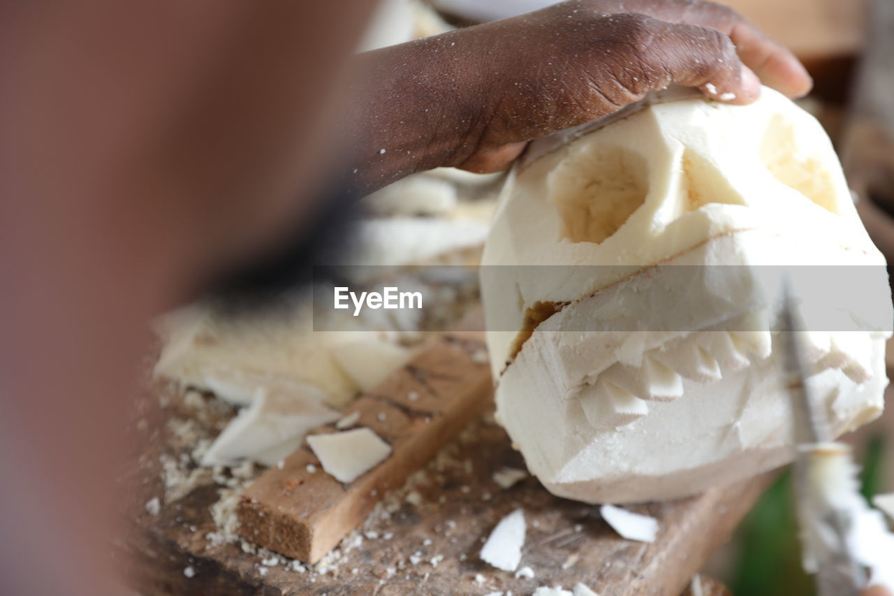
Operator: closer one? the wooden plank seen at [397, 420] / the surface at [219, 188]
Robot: the surface at [219, 188]
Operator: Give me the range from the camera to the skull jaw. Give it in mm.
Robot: about 511 millimeters
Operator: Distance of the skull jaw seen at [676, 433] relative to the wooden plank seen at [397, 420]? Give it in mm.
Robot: about 152 millimeters
